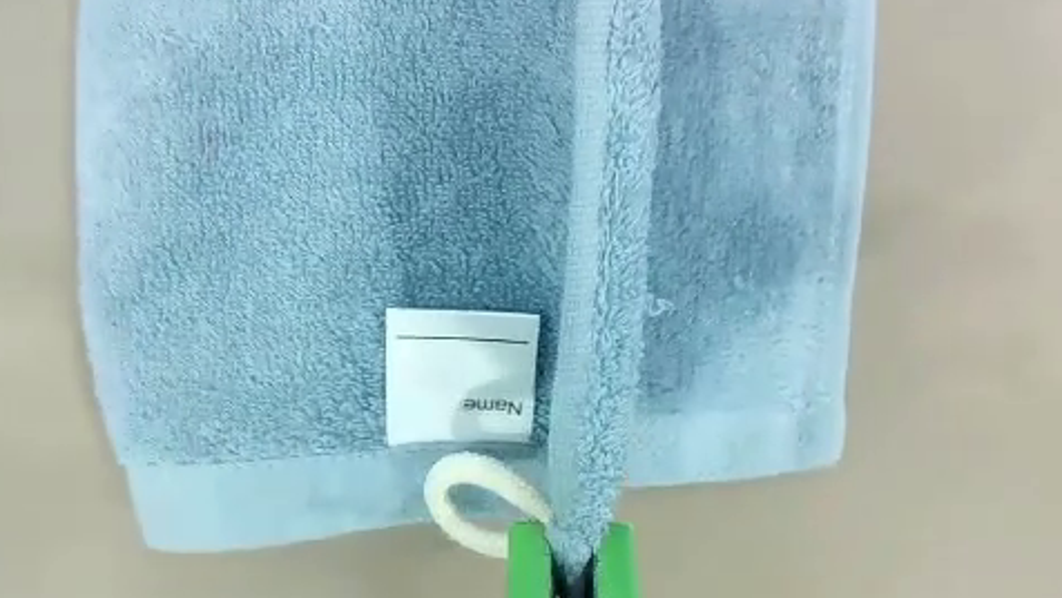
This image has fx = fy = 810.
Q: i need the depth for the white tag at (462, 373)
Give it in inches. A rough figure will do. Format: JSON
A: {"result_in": 7}
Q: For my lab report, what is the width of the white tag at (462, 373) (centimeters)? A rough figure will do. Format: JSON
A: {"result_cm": 3}
